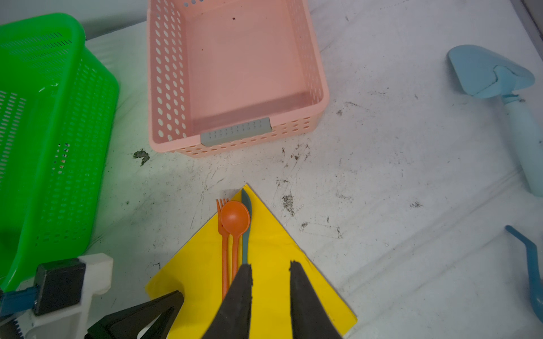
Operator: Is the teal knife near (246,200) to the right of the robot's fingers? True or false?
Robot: False.
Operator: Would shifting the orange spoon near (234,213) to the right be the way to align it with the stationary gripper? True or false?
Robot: True.
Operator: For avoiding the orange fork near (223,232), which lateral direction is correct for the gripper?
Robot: right
